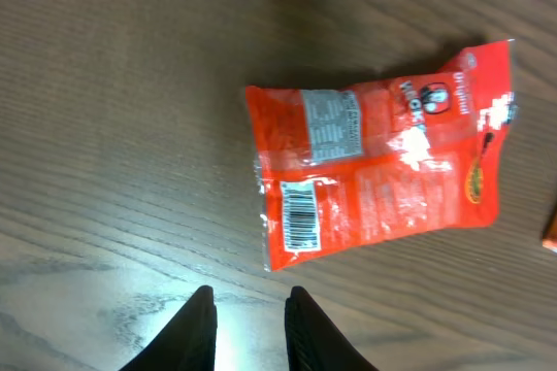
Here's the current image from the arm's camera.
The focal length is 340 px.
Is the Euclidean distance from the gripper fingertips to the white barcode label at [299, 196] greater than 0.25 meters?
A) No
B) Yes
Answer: A)
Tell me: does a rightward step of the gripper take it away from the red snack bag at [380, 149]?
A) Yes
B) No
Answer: B)
